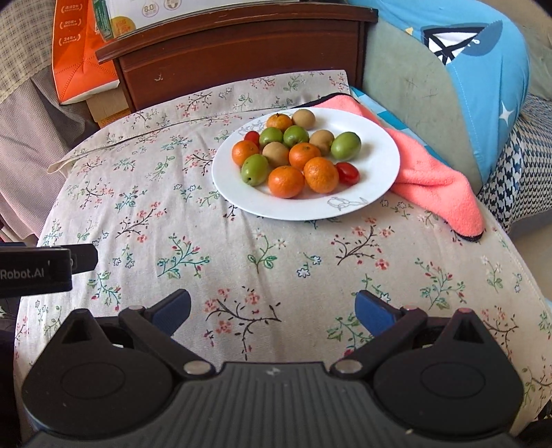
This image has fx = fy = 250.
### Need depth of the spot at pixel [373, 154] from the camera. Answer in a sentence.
I'd estimate 251 mm.

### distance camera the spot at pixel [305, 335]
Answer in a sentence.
It's 165 mm away.

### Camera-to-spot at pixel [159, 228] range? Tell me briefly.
About 238 mm from the camera.

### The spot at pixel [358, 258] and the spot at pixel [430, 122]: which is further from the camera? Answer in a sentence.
The spot at pixel [430, 122] is deeper.

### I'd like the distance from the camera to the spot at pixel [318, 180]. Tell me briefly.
212 mm from the camera.

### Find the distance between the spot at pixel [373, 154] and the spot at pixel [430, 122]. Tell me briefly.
Around 155 mm.

